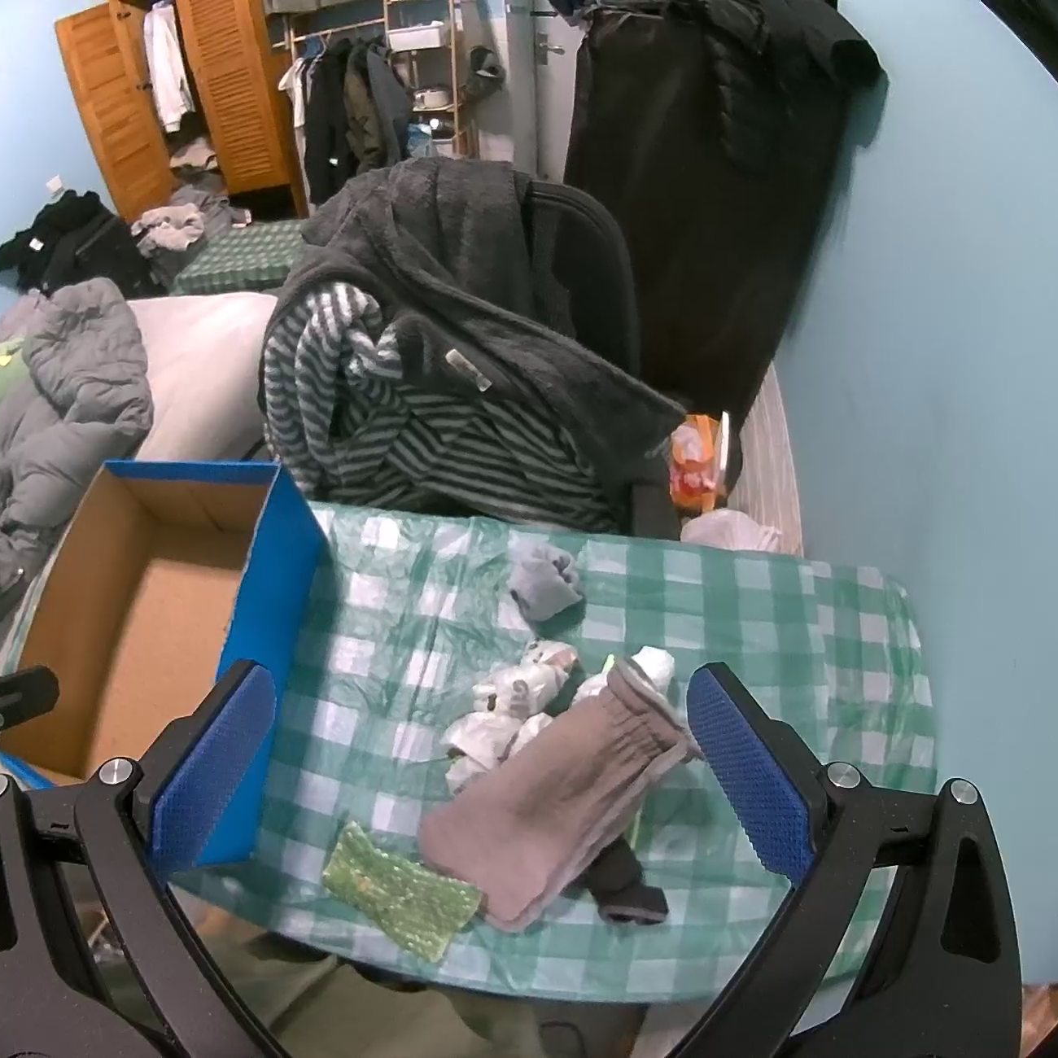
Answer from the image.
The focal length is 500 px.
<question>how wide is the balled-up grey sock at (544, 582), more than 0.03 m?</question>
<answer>Yes.</answer>
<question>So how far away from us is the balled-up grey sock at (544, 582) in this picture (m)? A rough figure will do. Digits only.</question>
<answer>0.38</answer>
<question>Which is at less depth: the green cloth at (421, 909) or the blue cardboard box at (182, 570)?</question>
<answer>green cloth</answer>
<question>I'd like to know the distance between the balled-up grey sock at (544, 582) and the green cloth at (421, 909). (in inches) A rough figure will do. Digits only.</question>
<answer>10</answer>
